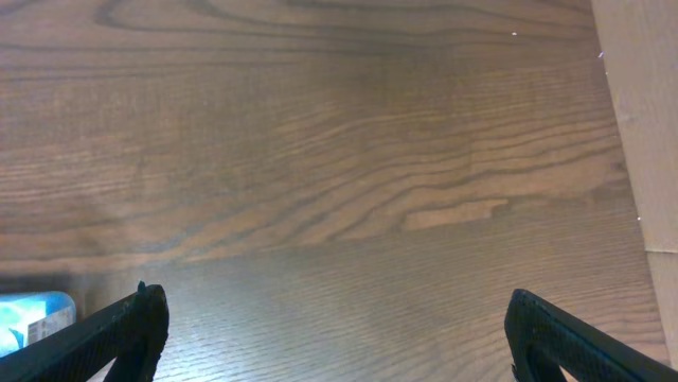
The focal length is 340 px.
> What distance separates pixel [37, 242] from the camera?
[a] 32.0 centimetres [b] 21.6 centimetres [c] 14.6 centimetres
[a]
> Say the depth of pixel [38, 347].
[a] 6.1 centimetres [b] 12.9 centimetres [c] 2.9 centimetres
[a]
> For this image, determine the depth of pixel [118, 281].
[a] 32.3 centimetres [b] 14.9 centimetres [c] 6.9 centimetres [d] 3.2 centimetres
[a]
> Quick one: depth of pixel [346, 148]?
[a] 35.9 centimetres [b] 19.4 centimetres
[a]
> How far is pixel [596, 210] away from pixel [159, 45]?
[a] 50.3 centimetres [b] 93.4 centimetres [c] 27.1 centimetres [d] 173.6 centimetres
[a]
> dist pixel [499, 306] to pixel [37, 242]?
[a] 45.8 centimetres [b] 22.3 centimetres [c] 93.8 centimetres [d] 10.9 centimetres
[a]
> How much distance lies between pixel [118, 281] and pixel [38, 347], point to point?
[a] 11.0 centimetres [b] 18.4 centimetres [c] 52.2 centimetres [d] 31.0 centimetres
[d]
